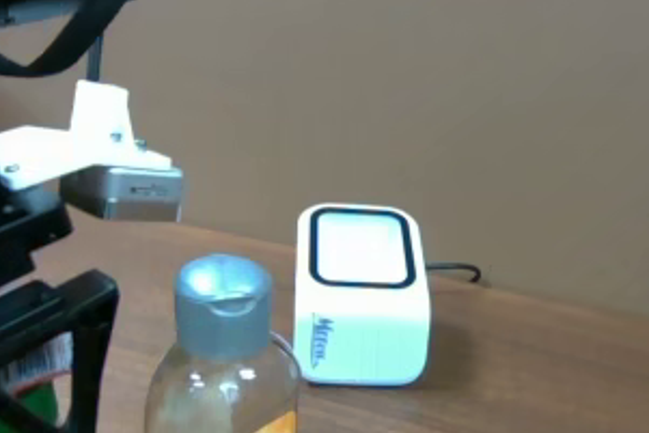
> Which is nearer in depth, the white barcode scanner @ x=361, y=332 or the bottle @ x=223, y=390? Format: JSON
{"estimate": "bottle"}
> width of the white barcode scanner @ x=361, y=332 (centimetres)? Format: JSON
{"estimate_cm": 8.7}
